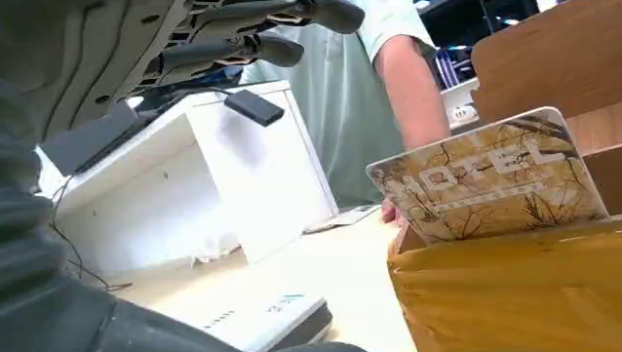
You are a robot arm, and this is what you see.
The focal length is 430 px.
* **camera-to-surface at (618, 26) distance:** 9 inches
* **distance from camera to the surface at (255, 335):** 9 inches
* **the surface at (282, 334) camera distance:** 9 inches
